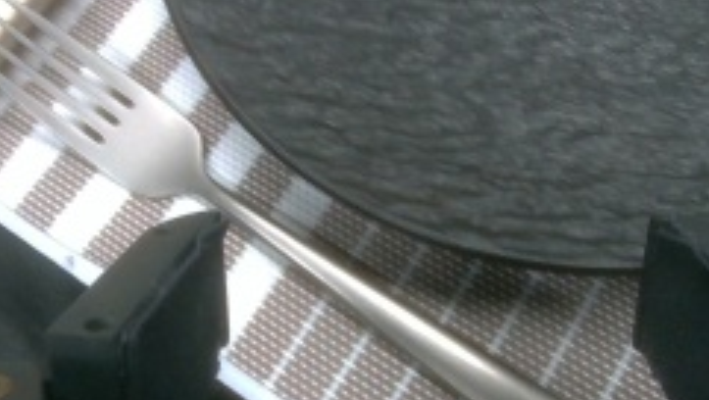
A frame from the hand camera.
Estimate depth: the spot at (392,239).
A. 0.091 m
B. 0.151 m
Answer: B
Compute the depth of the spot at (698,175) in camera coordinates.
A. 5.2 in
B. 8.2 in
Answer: A
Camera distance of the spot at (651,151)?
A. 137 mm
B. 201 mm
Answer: A
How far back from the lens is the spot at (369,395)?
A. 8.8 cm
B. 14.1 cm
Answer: B
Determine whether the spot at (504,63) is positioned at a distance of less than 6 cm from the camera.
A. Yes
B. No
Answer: B
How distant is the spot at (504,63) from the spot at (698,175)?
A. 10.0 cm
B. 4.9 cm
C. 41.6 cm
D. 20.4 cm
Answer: B
